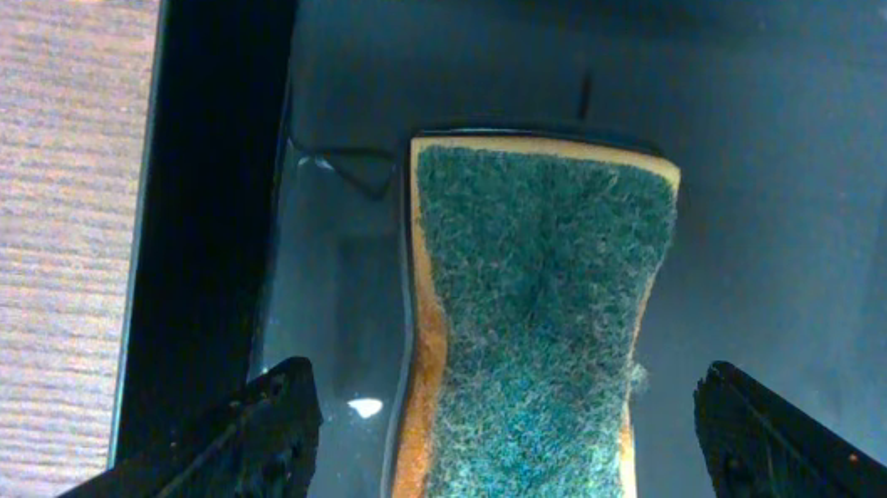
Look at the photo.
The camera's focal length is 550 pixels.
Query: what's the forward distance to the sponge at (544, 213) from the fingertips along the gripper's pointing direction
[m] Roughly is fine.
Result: 0.02 metres.
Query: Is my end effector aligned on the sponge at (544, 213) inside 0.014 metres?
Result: No.
